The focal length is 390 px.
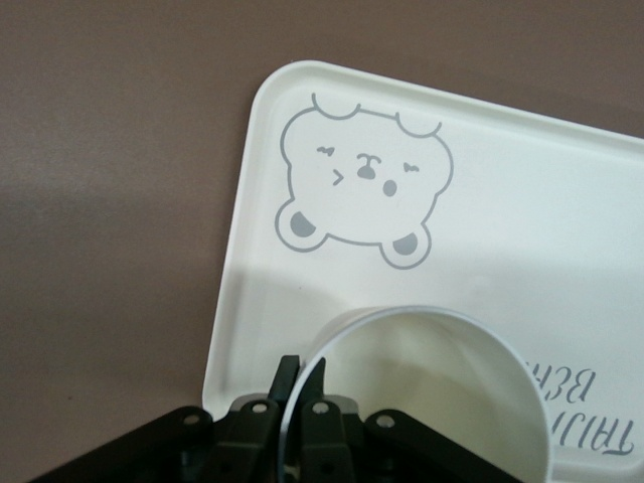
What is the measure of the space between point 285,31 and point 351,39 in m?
0.038

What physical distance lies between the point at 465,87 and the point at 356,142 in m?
0.076

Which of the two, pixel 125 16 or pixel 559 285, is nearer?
pixel 125 16

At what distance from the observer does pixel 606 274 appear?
0.251m

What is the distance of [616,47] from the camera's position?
24.4 cm

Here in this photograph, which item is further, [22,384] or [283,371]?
[22,384]

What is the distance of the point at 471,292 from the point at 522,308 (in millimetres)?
37

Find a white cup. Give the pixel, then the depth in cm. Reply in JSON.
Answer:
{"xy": [433, 391], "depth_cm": 17.8}

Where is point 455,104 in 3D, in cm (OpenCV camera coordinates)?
(7.6, -8.2, 22.6)

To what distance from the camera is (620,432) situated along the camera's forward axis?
260 mm

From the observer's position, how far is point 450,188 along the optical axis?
9.23 inches

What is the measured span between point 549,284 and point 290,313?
0.165m

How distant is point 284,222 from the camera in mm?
224

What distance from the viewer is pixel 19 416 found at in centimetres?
21.6

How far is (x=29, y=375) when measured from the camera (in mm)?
216

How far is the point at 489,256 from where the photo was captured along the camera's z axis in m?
0.240

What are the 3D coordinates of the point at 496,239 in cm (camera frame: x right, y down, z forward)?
(10.6, -0.4, 24.0)

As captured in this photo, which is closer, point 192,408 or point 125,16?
point 192,408
